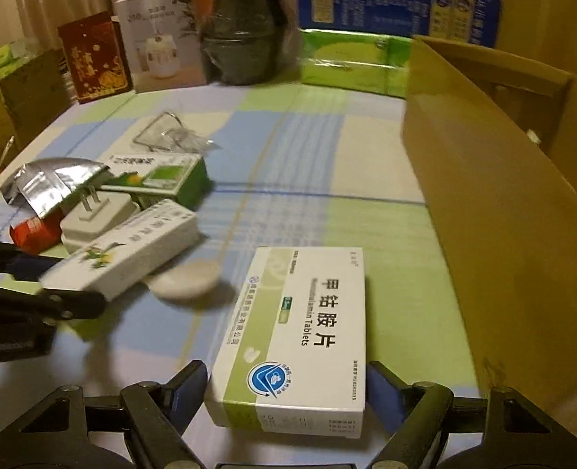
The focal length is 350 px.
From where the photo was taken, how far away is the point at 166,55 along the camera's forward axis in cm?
50.8

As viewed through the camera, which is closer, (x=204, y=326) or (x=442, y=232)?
(x=204, y=326)

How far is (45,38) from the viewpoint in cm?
134.3

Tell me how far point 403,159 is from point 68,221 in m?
0.333

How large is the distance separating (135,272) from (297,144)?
9.09 inches

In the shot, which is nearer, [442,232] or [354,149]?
[442,232]

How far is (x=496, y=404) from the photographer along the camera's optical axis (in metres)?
0.070

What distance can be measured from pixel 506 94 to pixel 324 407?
15.13 inches

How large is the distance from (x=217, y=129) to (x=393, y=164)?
8.39 inches

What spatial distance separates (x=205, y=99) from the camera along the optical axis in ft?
1.646

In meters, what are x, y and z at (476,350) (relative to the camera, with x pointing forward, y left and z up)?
(0.188, -0.116, -0.068)

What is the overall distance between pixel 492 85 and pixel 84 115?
0.605 meters

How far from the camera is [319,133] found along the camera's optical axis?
0.404 meters

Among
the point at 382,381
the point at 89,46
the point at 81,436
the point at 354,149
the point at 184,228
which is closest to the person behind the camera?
the point at 81,436

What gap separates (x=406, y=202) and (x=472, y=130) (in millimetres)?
123

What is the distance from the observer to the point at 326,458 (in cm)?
15.6

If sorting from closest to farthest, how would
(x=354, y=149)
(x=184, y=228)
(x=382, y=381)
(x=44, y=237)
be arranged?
(x=382, y=381)
(x=184, y=228)
(x=44, y=237)
(x=354, y=149)

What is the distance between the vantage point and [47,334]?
0.465ft

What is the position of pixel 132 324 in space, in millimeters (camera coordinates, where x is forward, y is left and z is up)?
(222, 108, -59)

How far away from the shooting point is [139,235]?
0.790 feet

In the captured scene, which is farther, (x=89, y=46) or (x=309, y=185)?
(x=89, y=46)

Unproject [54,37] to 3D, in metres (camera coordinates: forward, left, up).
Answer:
(1.348, 1.197, 1.086)

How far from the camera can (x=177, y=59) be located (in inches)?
20.20
